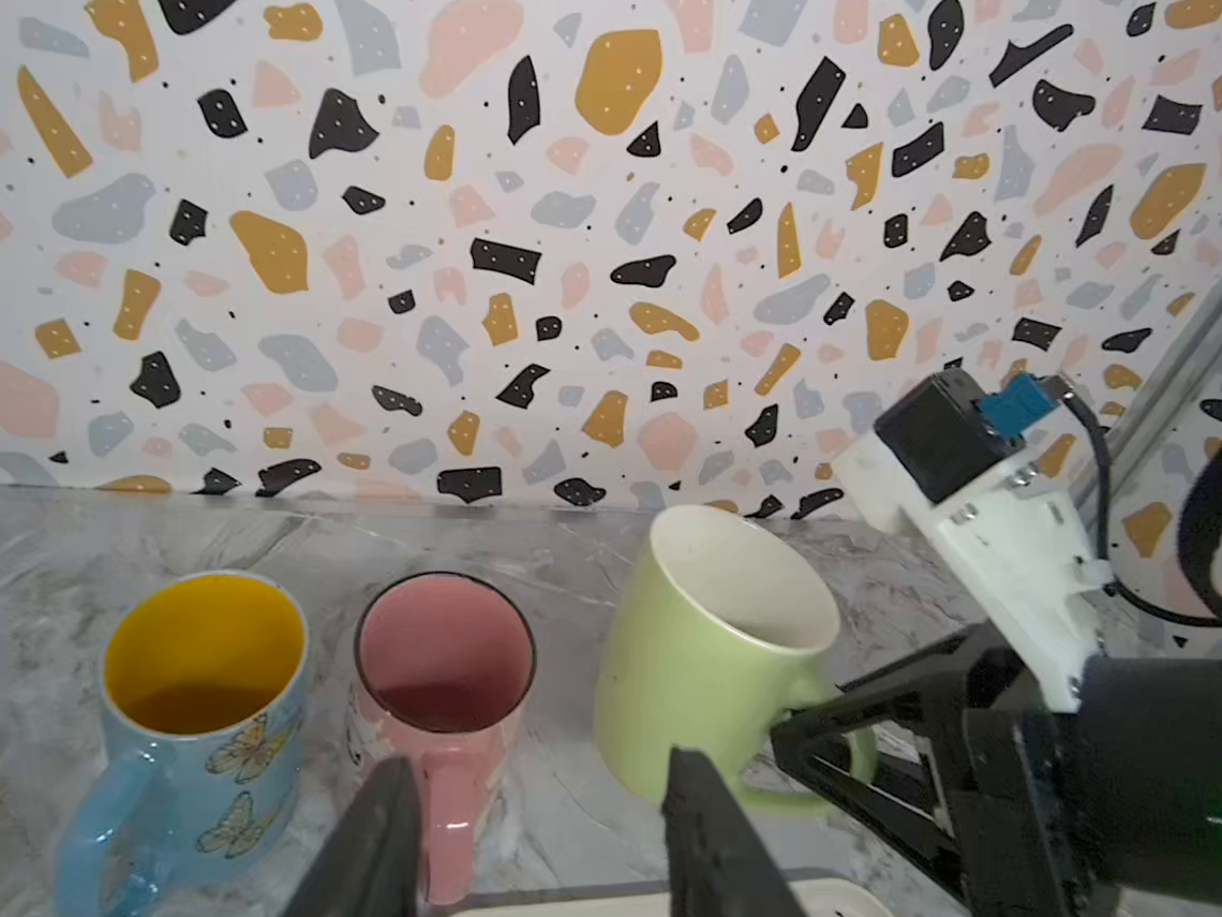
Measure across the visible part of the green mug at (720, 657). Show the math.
Actual span ≈ 8.8 cm
Edges: (604, 647), (824, 667)
Span in the image = √((824 - 604)² + (667 - 647)²) = 221 px
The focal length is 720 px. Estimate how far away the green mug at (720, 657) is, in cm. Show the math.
Depth = focal length × actual span / span in the image = 720 × 8.8 / 221 = 28.7 cm
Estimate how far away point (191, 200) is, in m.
0.461
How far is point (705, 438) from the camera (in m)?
0.656
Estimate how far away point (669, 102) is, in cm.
49.3
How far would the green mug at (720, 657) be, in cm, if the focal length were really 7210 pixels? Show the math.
Depth = focal length × actual span / span in the image = 7210 × 8.8 / 221 = 287.1 cm
